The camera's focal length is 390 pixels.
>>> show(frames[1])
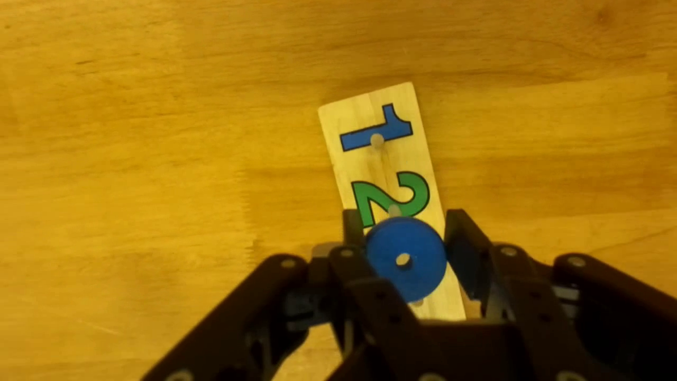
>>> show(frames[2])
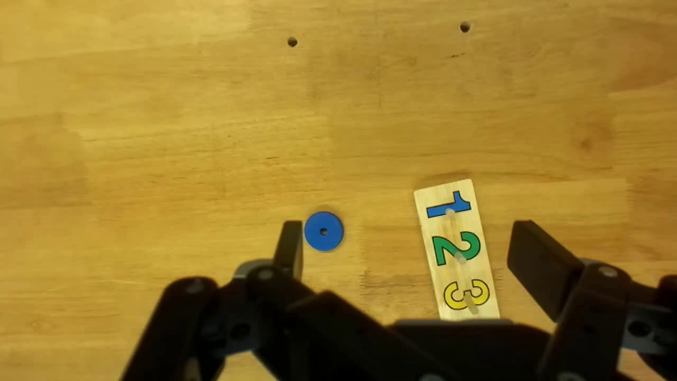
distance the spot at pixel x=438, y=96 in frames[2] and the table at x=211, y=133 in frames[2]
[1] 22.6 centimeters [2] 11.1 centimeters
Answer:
1
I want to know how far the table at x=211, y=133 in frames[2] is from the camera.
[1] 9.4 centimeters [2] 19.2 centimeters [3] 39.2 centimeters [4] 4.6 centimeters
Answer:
3
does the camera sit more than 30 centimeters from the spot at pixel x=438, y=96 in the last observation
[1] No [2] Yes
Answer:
2
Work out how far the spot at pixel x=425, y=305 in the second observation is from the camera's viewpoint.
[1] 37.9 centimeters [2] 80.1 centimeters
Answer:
1
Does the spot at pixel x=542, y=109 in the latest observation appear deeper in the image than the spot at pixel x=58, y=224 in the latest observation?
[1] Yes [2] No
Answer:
2
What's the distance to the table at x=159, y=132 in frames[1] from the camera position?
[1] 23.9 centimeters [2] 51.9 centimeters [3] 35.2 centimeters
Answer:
1
